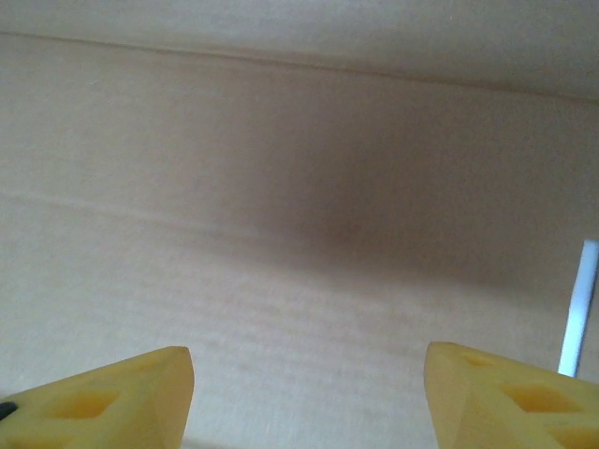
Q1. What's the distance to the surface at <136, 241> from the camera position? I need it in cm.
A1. Approximately 15.6 centimeters.

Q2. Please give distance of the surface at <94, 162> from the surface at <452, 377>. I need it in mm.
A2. Approximately 156 millimeters.

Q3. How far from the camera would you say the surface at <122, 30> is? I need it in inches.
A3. Approximately 6.1 inches.

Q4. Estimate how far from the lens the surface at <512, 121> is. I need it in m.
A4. Approximately 0.136 meters.

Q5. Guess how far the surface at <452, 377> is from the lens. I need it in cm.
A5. Approximately 7.7 centimeters.

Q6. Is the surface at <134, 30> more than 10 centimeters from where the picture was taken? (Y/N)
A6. Y.

